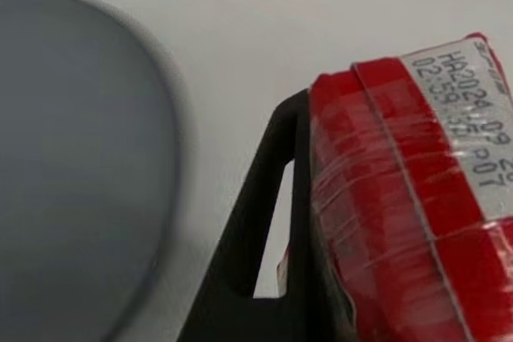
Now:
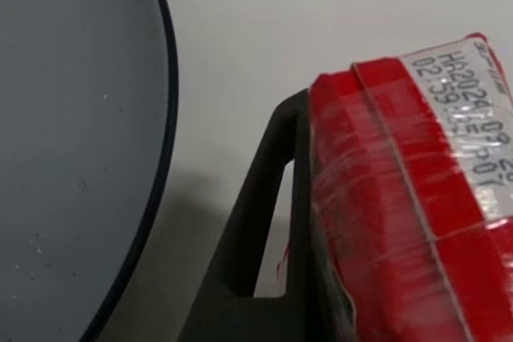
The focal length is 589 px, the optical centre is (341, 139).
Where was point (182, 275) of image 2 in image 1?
[166, 302]
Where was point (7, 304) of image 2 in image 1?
[70, 307]
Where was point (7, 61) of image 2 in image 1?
[87, 157]
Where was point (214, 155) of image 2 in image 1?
[197, 229]
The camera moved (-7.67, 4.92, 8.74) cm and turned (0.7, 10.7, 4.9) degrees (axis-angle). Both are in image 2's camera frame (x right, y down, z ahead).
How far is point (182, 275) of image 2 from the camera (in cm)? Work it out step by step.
In image 1: (166, 302)
Lens distortion: small
Without the rotation = (166, 302) rotated by (-0.7, -10.7, -4.9) degrees = (54, 343)
Shift in x = 54 - 182 = -128 px
Pixels from centre = 54 - 341 = -287 px
Depth = (focal length × move right - pixels from centre × move ahead) / shift = (589 × (-7.67) - (-287) × 8.74) / (-128) = (-4517.63 - (-2508.38)) / (-128) = -2009.25 / (-128) = 15.7 cm
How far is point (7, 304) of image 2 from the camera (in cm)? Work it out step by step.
In image 1: (70, 307)
Lens distortion: small
Without the rotation = (70, 307) rotated by (-0.7, -10.7, -4.9) degrees = (-61, 364)
Shift in x = -61 - 7 = -68 px
Pixels from centre = -61 - 341 = -402 px
Depth = (focal length × move right - pixels from centre × move ahead) / shift = (589 × (-7.67) - (-402) × 8.74) / (-68) = (-4517.63 - (-3513.48)) / (-68) = -1004.15 / (-68) = 14.8 cm
